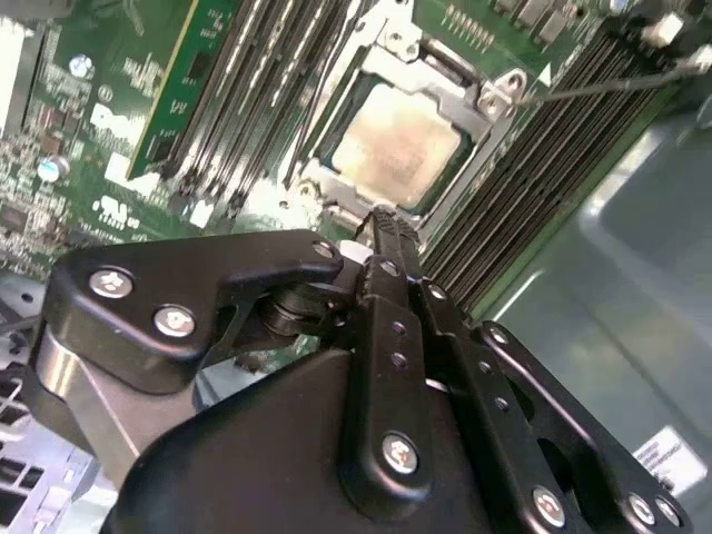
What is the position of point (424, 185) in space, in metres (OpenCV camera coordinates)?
(0.030, -0.034, 0.190)

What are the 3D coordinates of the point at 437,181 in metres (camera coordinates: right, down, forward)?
(0.036, -0.036, 0.190)

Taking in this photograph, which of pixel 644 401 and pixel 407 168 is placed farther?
pixel 407 168

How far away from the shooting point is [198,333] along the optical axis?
0.07 m

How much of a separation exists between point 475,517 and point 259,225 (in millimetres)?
160

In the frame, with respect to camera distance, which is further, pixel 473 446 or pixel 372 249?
pixel 372 249

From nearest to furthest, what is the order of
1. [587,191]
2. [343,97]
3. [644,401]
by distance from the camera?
[644,401]
[343,97]
[587,191]

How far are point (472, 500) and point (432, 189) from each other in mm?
142

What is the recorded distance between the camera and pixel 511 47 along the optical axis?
171mm

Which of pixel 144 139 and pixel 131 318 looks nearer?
pixel 131 318

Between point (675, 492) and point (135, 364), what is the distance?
0.476ft

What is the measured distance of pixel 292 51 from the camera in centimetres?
16.7

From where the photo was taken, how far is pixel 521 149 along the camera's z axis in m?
0.19

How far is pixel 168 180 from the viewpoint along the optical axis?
0.615ft

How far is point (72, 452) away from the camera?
0.725 feet

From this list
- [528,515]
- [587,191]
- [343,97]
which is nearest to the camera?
[528,515]

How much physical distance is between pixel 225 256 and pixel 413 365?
0.04 meters

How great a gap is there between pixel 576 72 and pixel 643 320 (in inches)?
3.88

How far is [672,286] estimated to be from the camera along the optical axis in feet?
0.50

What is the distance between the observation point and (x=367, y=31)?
0.541ft

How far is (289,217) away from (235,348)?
10.9 cm

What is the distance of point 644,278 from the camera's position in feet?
0.53

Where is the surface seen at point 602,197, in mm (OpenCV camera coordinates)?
(113, -31, 199)
